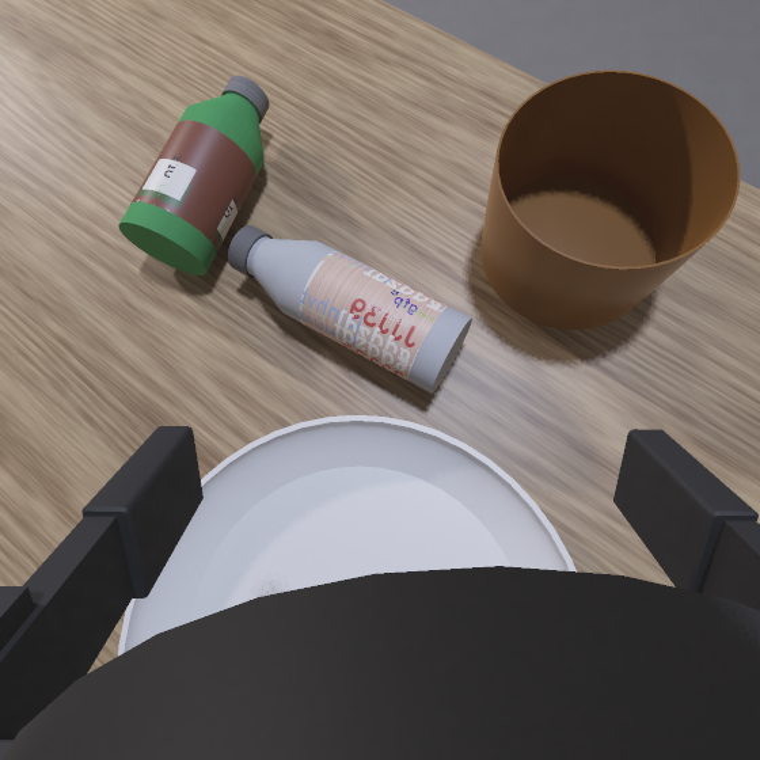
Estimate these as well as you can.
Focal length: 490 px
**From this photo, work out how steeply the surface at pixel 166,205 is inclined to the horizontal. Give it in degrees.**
About 16 deg

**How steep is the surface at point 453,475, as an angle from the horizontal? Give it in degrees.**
About 31 deg

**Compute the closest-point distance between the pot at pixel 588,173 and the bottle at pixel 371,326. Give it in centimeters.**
About 3 cm

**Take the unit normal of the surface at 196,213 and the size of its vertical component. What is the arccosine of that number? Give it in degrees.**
About 50 deg

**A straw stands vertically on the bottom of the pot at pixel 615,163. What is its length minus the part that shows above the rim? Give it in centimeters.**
About 8 cm

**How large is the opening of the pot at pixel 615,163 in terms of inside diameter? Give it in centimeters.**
About 11 cm

